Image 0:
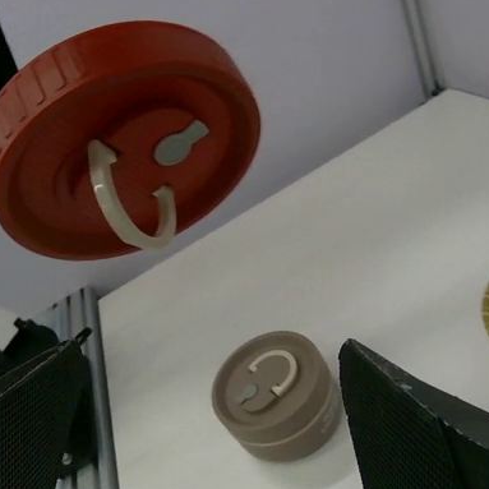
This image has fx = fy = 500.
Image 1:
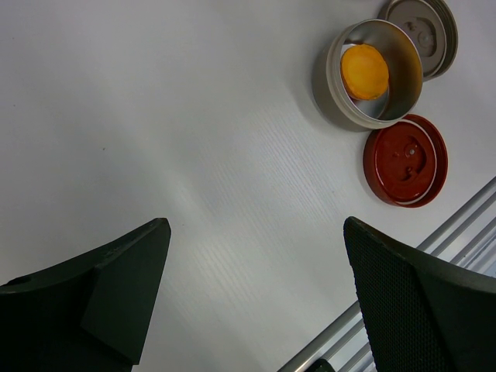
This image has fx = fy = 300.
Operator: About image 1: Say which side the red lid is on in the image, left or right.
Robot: right
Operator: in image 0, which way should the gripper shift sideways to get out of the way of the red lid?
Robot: right
